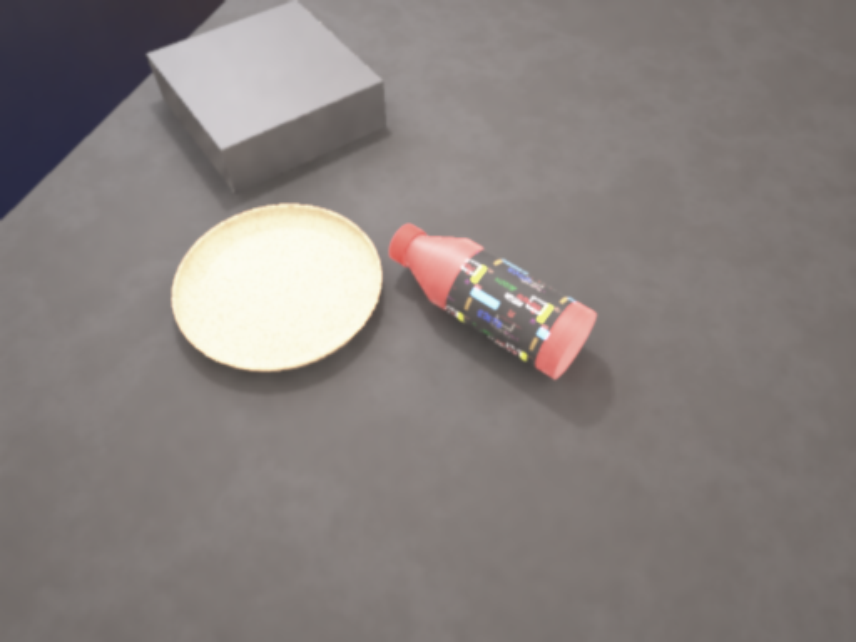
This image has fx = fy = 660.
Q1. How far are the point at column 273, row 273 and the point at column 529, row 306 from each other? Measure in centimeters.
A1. 21

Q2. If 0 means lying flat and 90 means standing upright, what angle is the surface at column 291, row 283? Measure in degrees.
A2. 0

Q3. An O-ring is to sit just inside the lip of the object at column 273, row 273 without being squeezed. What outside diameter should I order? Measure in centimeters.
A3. 16

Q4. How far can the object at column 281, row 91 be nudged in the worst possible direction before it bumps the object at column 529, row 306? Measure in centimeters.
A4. 15

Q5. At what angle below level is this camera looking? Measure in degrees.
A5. 56

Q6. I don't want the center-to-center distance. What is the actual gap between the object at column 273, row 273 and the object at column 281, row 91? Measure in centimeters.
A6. 4

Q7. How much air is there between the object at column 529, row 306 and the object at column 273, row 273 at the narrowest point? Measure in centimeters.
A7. 1

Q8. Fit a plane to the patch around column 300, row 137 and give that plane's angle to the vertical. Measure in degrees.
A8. 0

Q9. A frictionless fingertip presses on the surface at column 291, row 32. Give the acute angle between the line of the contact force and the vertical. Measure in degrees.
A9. 0

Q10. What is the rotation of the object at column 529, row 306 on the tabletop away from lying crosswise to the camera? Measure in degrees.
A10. 38

